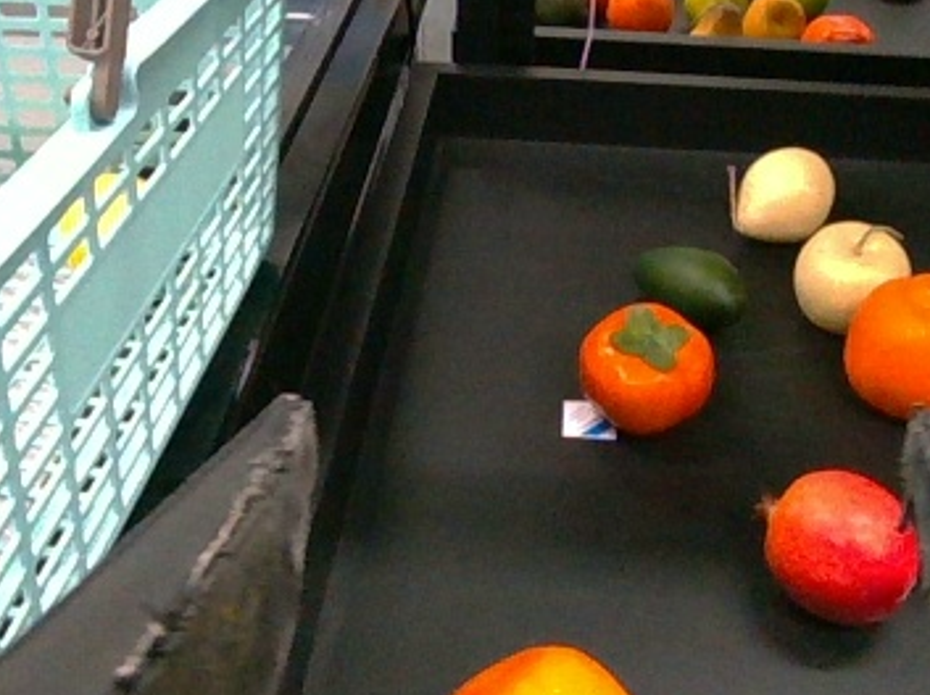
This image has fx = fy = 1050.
- the turquoise basket located at <67, 335> horizontal offset from tool tip: 14 cm to the left
- fingertips to the turquoise basket located at <67, 335> along approach axis: 18 cm
